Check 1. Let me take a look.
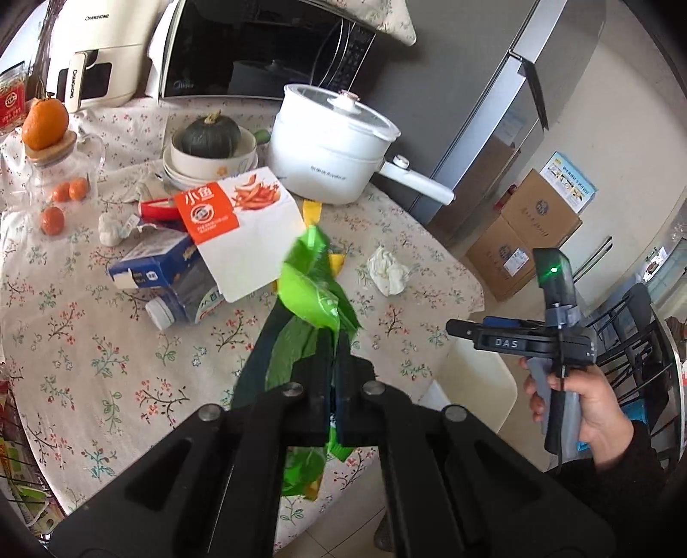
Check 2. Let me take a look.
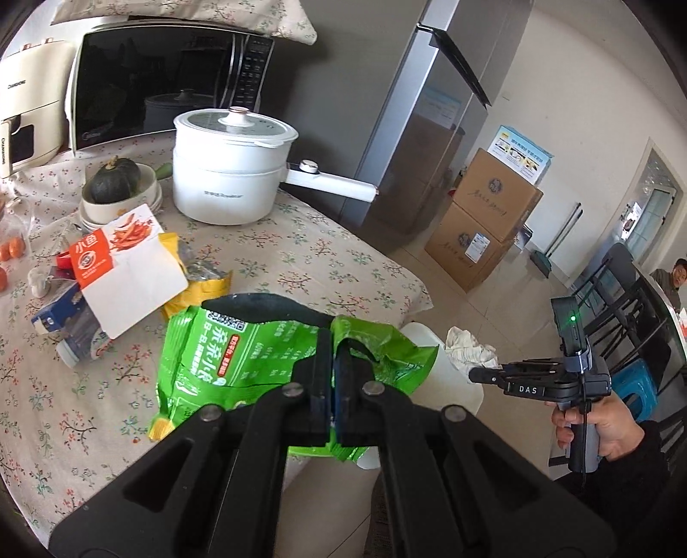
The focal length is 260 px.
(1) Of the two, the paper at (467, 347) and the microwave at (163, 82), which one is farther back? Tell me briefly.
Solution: The farther one is the microwave.
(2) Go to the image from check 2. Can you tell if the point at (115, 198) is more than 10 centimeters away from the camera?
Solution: Yes.
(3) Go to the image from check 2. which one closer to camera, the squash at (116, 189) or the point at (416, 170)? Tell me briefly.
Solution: The squash at (116, 189) is closer.
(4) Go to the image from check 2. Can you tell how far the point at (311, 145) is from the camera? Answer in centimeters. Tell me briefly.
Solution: Approximately 70.5 centimeters.
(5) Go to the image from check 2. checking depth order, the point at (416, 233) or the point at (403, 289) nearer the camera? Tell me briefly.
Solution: The point at (403, 289) is nearer.
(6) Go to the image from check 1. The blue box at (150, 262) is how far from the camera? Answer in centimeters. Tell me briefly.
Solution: Depth: 19.1 centimeters.
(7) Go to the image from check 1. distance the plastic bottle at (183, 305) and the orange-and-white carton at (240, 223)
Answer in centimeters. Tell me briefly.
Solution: Somewhere around 10.0 centimeters.
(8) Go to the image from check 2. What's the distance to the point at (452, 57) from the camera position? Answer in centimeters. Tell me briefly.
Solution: 44.7 centimeters.
